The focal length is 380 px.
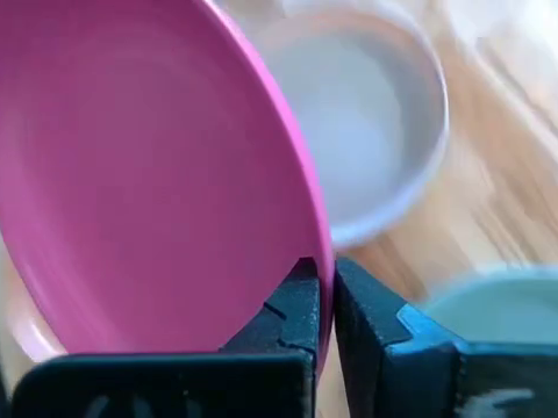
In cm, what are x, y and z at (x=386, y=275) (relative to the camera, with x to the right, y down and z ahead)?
(7.4, 4.6, 25.8)

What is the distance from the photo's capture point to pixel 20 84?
159mm

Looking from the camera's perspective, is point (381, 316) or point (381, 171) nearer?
point (381, 316)

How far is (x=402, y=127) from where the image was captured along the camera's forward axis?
27.0cm

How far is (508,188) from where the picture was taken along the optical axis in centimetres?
24.0

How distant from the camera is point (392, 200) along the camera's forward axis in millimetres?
265

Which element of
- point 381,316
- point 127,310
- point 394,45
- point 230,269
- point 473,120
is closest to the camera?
point 381,316

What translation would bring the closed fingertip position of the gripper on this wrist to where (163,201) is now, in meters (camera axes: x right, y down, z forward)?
(-0.059, -0.022, 0.039)

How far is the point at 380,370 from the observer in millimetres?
62

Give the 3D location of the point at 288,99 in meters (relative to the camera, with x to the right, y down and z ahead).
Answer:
(0.008, -0.089, 0.304)

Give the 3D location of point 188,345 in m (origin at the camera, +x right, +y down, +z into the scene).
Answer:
(-0.036, 0.055, 0.152)

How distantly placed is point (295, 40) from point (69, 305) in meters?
0.256

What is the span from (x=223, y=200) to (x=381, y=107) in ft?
0.624

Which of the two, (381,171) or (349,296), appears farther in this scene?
(381,171)

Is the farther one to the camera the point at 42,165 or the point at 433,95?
the point at 433,95

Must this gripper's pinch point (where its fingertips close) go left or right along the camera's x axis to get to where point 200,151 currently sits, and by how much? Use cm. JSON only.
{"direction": "left", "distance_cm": 4.1}

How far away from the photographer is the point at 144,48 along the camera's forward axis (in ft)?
0.423

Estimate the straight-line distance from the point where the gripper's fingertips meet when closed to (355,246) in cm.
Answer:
16.6

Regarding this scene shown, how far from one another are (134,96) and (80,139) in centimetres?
3.8

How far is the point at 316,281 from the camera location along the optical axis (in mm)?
87

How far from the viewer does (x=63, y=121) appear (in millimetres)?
161

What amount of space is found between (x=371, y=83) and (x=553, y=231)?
159mm

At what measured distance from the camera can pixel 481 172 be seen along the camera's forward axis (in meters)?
0.247

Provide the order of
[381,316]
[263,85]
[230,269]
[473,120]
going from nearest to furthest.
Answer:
[381,316] → [263,85] → [230,269] → [473,120]

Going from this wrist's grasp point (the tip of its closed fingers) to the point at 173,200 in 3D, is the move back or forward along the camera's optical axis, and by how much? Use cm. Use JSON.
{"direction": "forward", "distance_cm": 3.6}

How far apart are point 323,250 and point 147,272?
3.87 inches
